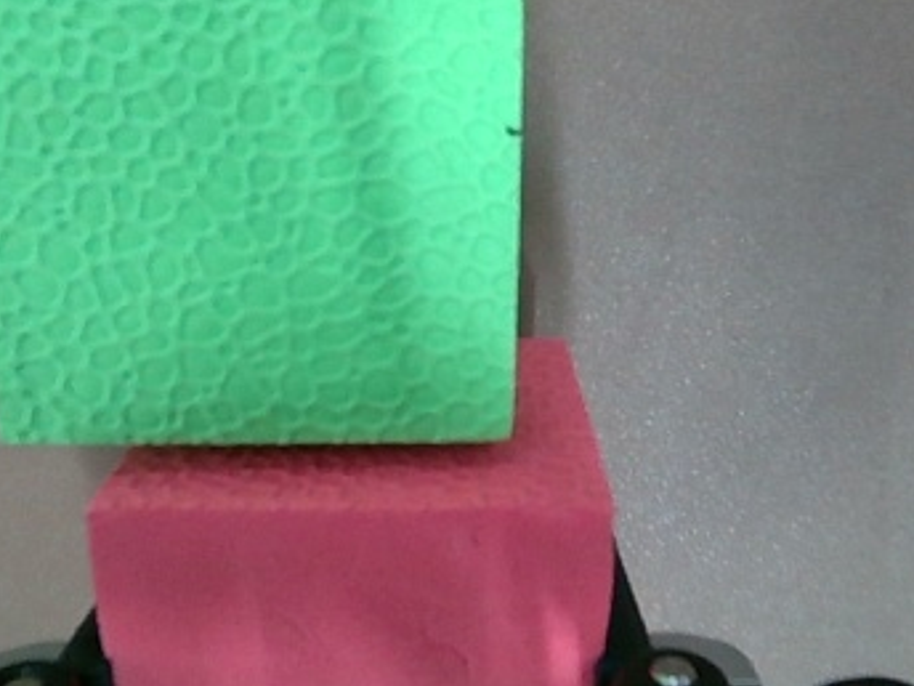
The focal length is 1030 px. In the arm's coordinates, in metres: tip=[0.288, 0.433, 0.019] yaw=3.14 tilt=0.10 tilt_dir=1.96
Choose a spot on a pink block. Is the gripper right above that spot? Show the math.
Pink block: pixel (357, 636)
Going straight down, the gripper lands at: (374, 578)
Offset right in the picture ≈ -0.001 m
Offset up in the picture ≈ 0.019 m (as if seen from straight overhead; perspective puts the point's pixel below the landing spot)
Picture right, in the arm's axes = (cos(yaw), sin(yaw)) = (cos(3.14), sin(3.14)) = (-1.000, 0.002)
Picture up, in the arm's axes = (-sin(yaw), cos(yaw)) = (-0.002, -1.000)
Move = offset right × picture right + offset up × picture up = -0.001 × (-1.000, 0.002) + 0.019 × (-0.002, -1.000) = (0.001, -0.019) m
Target = tip + move = (0.288, 0.433) + (0.001, -0.019) = (0.289, 0.414) m
Distance to move = √(0.001² + (-0.019)²) = 0.019 m
Lined up (within 0.02 m)? 0.019 < 0.02, so yes
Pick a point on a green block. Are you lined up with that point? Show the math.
Green block: pixel (243, 107)
Going straight down, the gripper lands at: (374, 578)
Offset right in the picture ≈ -0.012 m
Offset up in the picture ≈ 0.080 m
Picture right, in the arm's axes = (cos(yaw), sin(yaw)) = (cos(3.14), sin(3.14)) = (-1.000, 0.002)
Picture up, in the arm's axes = (-sin(yaw), cos(yaw)) = (-0.002, -1.000)
Move = offset right × picture right + offset up × picture up = -0.012 × (-1.000, 0.002) + 0.080 × (-0.002, -1.000) = (0.012, -0.080) m
Target = tip + move = (0.288, 0.433) + (0.012, -0.080) = (0.300, 0.353) m
Distance to move = √(0.012² + (-0.080)²) = 0.081 m
Lined up (within 0.02 m)? 0.081 ≥ 0.02, so no
